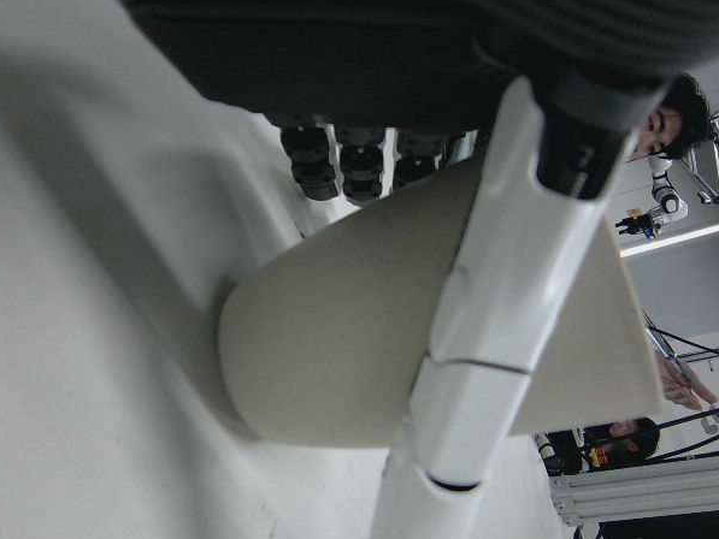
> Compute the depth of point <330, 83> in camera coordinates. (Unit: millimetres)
87
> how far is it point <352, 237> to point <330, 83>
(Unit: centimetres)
4.6
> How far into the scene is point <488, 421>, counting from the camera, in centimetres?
9.0
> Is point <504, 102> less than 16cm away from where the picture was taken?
Yes.
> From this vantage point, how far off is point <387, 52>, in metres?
0.078
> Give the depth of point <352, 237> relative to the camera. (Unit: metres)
0.126
